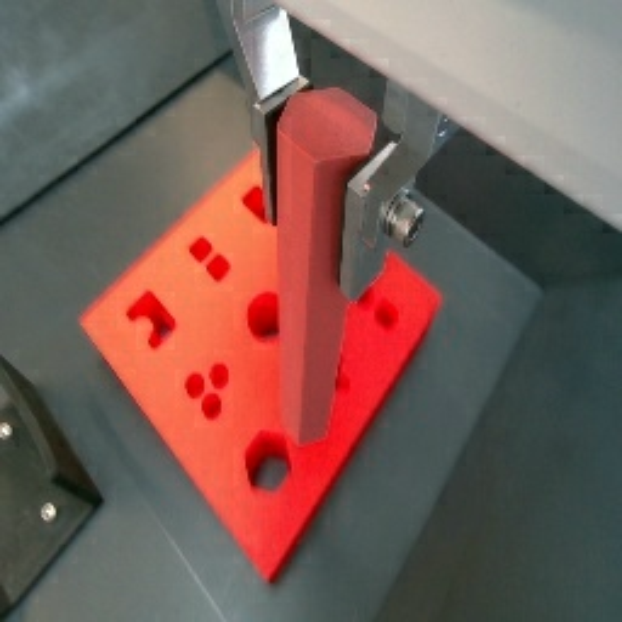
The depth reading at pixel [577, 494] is 0.252 m.
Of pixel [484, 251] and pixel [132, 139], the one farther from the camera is pixel [132, 139].
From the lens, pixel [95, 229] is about 0.432 m away.
